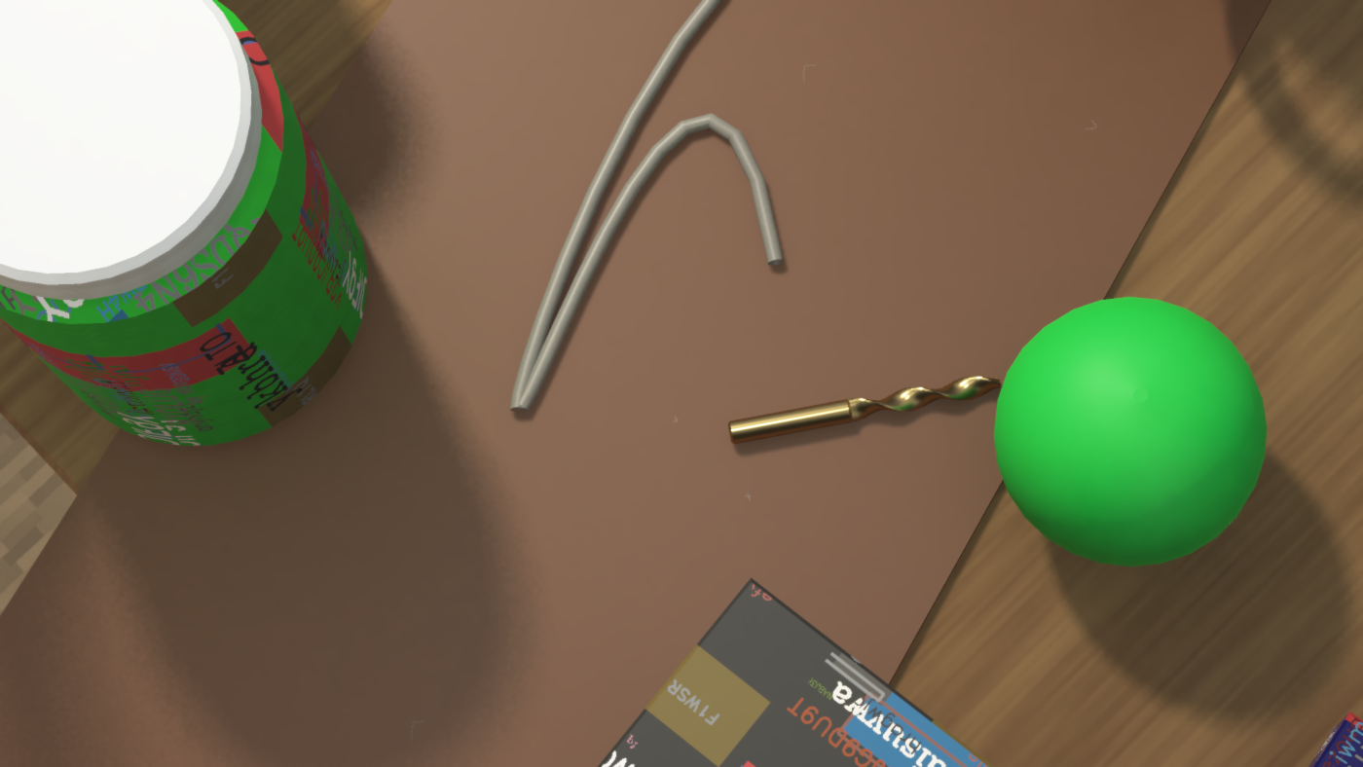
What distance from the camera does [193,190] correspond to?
626 millimetres

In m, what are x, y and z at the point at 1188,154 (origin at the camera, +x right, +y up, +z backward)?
(0.136, 0.061, -0.756)

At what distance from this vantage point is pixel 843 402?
0.735 m

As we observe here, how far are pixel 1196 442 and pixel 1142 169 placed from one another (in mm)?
111

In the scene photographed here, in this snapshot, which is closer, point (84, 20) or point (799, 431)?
point (84, 20)

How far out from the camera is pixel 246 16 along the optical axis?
78.7 cm

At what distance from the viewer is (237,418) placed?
0.727m

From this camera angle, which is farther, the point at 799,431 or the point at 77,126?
the point at 799,431

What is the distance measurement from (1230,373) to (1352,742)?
3.72 inches

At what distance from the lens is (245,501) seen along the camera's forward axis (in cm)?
74.5

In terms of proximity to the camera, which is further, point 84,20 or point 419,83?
point 419,83

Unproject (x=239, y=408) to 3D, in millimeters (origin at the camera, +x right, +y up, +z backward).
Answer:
(-113, -6, -721)

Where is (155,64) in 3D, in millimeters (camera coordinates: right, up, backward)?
(-118, 72, -635)

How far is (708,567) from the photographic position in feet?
2.398

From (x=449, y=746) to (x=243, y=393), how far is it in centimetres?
10.4

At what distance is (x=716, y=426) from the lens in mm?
741

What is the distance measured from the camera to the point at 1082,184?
0.753 m

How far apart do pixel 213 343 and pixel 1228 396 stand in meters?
0.243

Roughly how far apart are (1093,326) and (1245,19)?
0.423ft

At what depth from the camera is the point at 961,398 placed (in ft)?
2.409

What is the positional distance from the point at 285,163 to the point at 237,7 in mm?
149
